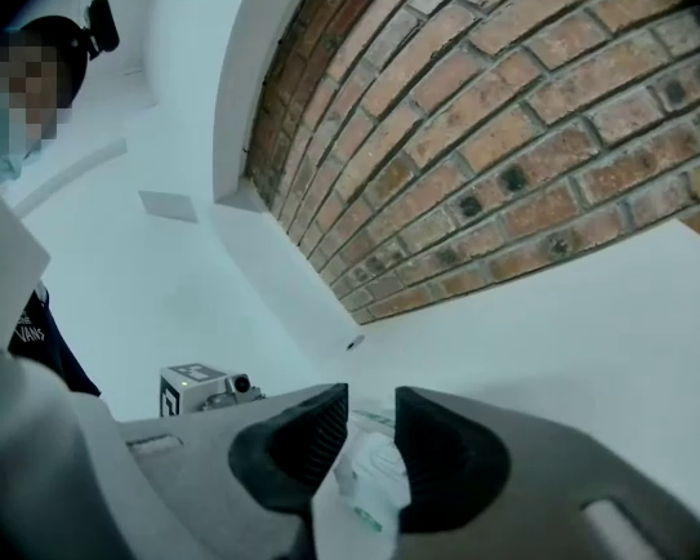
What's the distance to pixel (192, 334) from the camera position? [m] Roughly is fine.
Close to 0.51 m.
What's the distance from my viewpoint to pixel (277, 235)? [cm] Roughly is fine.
It's about 68 cm away.
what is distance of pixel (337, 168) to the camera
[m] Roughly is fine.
0.40 m, roughly.
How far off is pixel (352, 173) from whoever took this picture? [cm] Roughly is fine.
Depth: 39 cm.
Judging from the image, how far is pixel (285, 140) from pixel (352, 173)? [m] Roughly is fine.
They're about 0.24 m apart.
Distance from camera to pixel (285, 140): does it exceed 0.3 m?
yes
